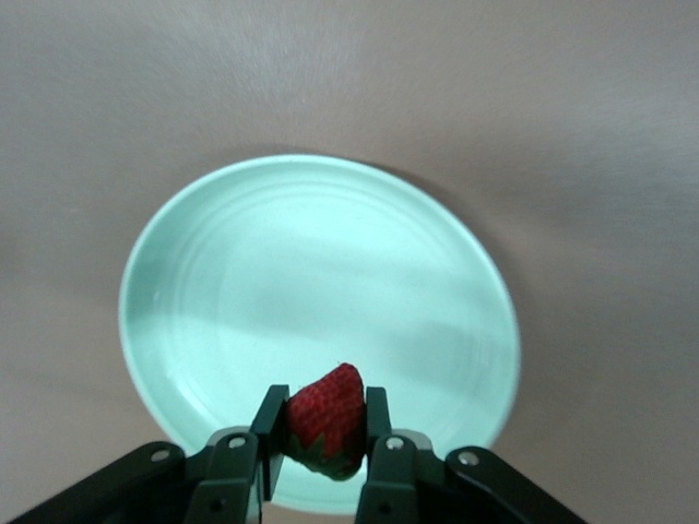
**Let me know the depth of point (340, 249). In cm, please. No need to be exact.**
Maybe 21 centimeters.

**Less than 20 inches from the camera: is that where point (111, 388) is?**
Yes

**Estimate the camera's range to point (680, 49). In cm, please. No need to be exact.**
The camera is 17 centimeters from point (680, 49).

